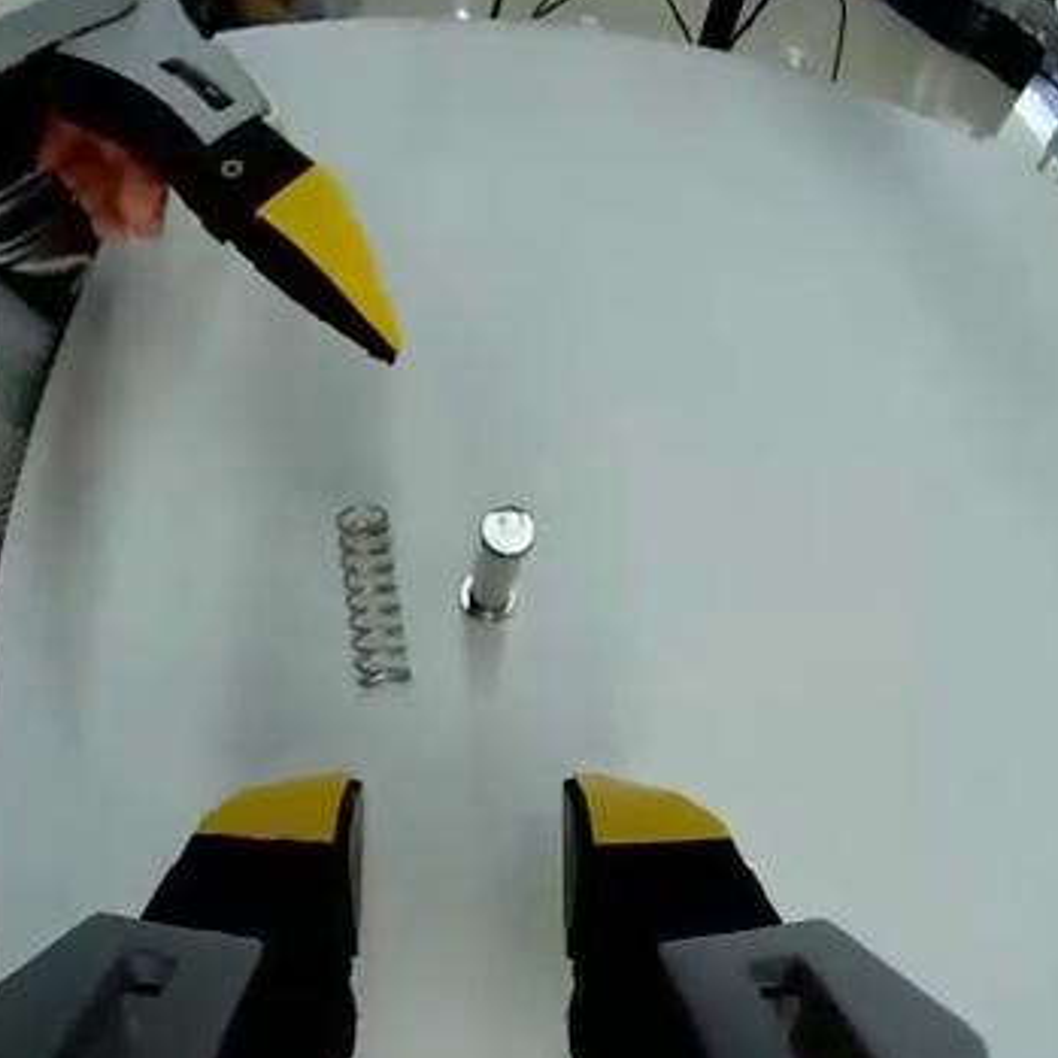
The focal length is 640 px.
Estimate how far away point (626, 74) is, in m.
0.32
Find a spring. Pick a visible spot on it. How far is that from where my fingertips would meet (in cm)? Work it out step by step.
Where the fingertips would meet: at (458, 800), depth: about 12.5 cm
Spring: at (377, 638), depth: about 18.3 cm
Forward = object depth - fingertip depth = 18.3 - 12.5 = 5.8 cm
Right of the fingertips: about -2.2 cm
Down from the fingertips: about -2.4 cm
Distance = sqrt(forward^2 + right^2 + down^2) = sqrt(5.8^2 + (-2.2)^2 + (-2.4)^2) = 6.7 cm
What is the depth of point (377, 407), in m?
0.22
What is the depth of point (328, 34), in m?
0.34
